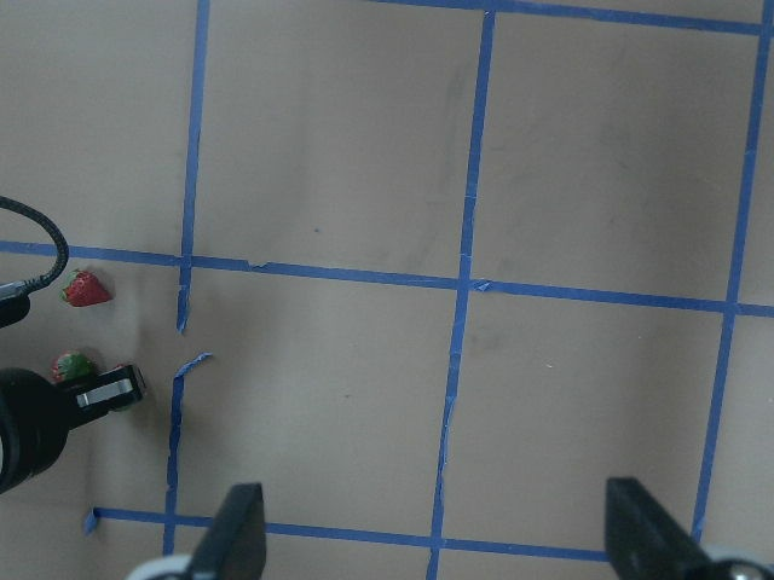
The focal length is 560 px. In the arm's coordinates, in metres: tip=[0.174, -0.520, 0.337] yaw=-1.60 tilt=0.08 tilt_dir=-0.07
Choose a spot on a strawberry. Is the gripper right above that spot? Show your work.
Strawberry: pixel (85, 290)
Spot straight below the gripper: (406, 349)
Error right in the picture: about -0.267 m
Error up in the picture: about 0.058 m
Picture right, in the arm's axes = (cos(yaw), sin(yaw)) = (cos(-1.60), sin(-1.60)) = (-0.029, -1.000)
Picture up, in the arm's axes = (-sin(yaw), cos(yaw)) = (1.000, -0.029)
Move = error right * picture right + error up * picture up = -0.267 * (-0.029, -1.000) + 0.058 * (1.000, -0.029) = (0.066, 0.265) m
New position = tip + move = (0.174, -0.520) + (0.066, 0.265) = (0.240, -0.255) m
Distance to move = sqrt(0.066^2 + 0.265^2) = 0.273 m
Lined up (within 0.02 m)? 0.273 >= 0.02, so no
